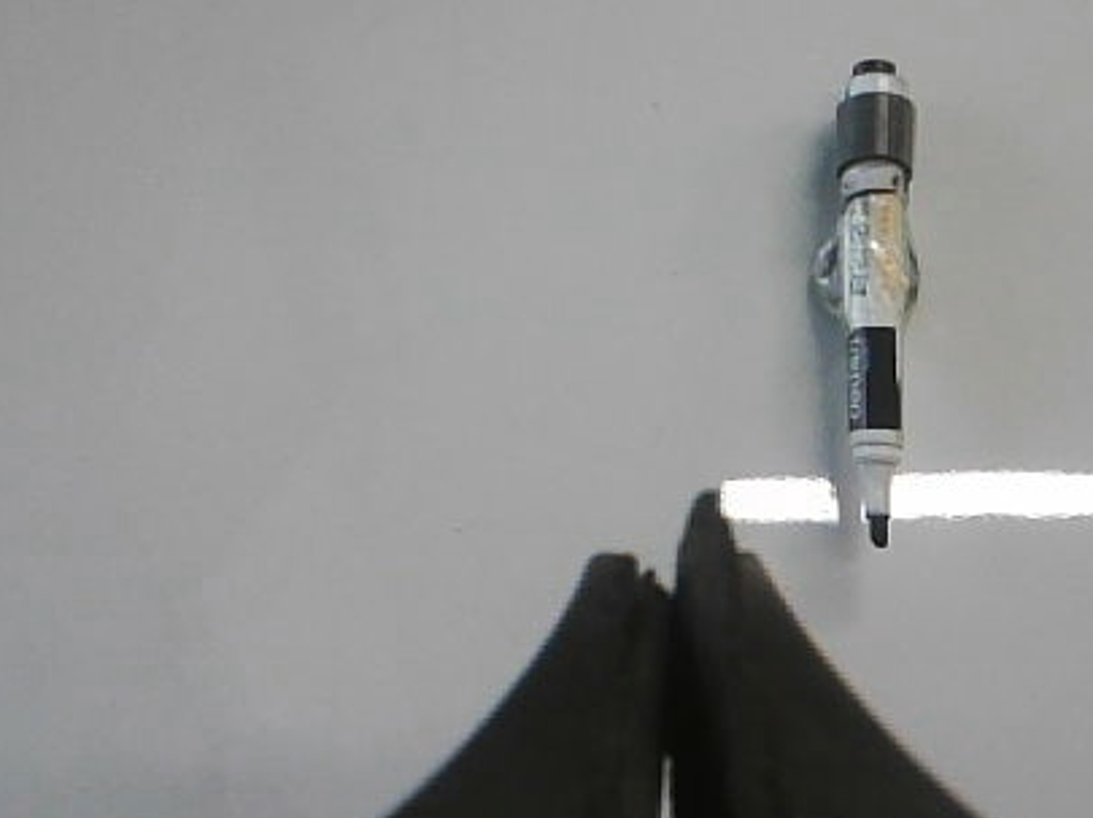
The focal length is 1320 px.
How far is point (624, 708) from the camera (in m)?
0.093
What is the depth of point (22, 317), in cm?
37.8
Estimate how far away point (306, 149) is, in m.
0.390
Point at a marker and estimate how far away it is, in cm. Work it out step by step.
Position in the image: (867, 268)
Edge pixels: (866, 60), (866, 522)
Apparent size = 522 − 60 = 462 px
True size ≈ 13.1 cm
Distance from the camera = focal length × true size / apparent size = 1320 × 13.1 / 462 = 37.4 cm
